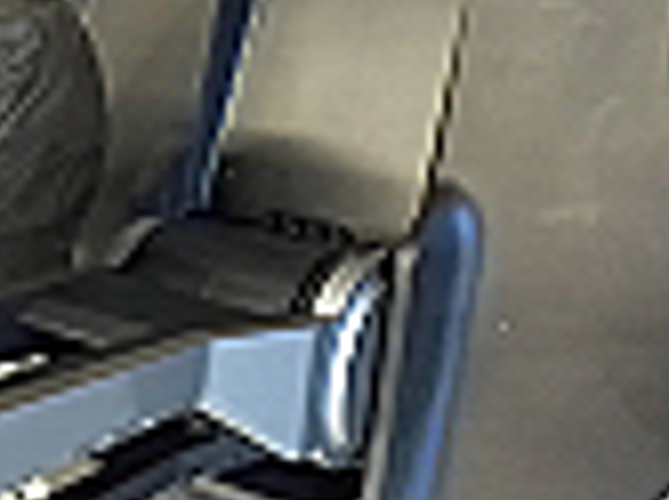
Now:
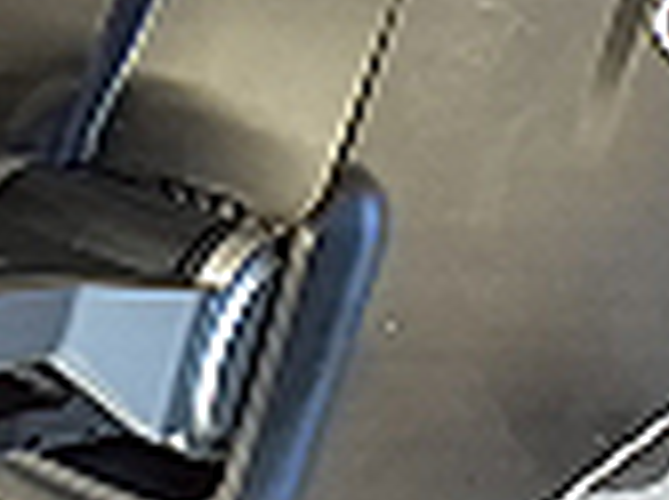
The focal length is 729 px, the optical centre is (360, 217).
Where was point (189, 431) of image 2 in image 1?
[326, 447]
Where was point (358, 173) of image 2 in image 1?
[448, 187]
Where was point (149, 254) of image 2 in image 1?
[267, 293]
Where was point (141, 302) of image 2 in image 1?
[264, 348]
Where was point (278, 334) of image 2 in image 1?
[393, 354]
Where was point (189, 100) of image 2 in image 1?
[287, 139]
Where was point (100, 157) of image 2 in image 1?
[217, 204]
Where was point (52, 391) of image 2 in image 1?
[202, 430]
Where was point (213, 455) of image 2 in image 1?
[356, 463]
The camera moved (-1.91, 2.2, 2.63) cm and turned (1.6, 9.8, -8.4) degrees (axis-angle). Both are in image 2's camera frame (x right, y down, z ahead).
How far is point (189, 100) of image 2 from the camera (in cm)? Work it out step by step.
Same point in image 1: (287, 139)
Lens distortion: small
With the camera's turn undone = (287, 139) rotated by (-1.6, -9.8, 8.4) degrees = (170, 138)
Disparity in y = 138 - 100 = 38 px
Pixels from centre = 138 - 217 = -79 px
Depth = (focal length * move down - pixels from centre * move ahead) / disparity = (729 * 2.2 - (-79) * 2.63) / 38 = (1603.8 - (-207.77)) / 38 = 1811.57 / 38 = 47.7 cm
